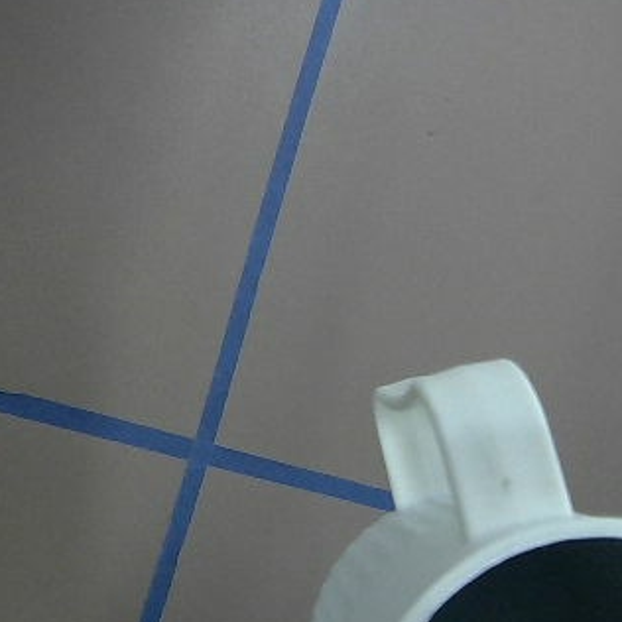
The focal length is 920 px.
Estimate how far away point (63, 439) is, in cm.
39.5
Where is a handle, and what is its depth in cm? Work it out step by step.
Pixel: (465, 437)
Edges: (448, 371), (490, 532)
Size in the image = √((490 - 448)² + (532 - 371)²) = 166 px
Actual size ≈ 3.1 cm
Depth = focal length × actual size / size in the image = 920 × 3.1 / 166 = 17.2 cm
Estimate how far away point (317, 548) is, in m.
0.446
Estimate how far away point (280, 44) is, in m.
0.439
